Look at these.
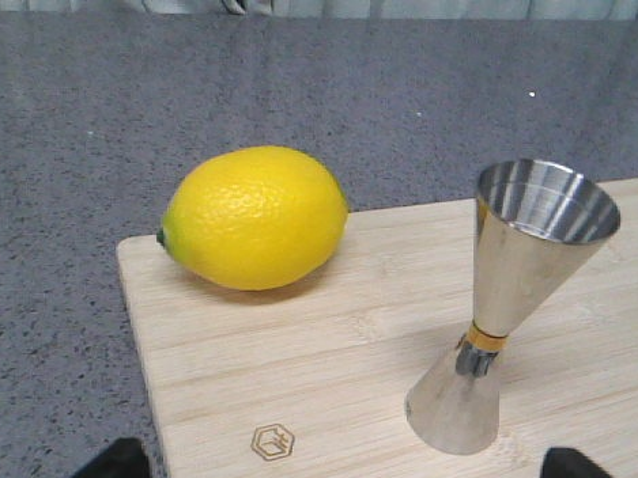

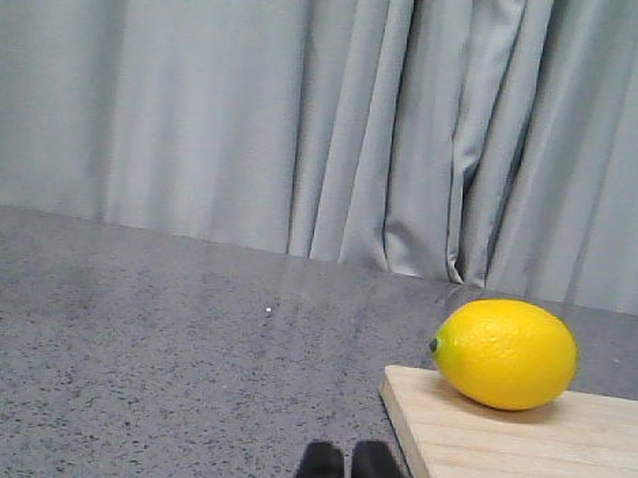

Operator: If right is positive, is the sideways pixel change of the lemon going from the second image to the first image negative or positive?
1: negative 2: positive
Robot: 1
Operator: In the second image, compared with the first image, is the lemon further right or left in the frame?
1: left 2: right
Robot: 2
